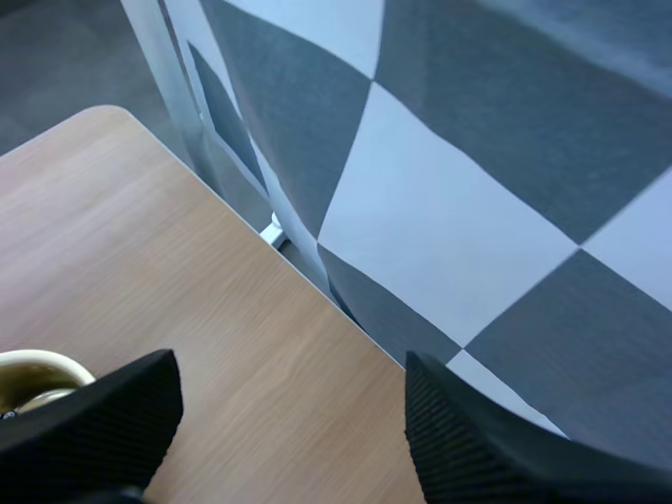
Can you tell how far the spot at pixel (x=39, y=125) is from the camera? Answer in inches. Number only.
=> 56.7
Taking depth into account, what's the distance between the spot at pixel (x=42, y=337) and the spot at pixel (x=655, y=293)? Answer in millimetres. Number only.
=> 498
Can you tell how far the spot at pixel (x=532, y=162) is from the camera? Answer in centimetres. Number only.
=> 19.6
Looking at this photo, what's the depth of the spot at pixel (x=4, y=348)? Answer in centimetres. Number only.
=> 39.8
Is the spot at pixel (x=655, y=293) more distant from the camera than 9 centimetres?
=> yep
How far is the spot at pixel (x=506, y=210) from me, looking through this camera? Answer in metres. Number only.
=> 0.224
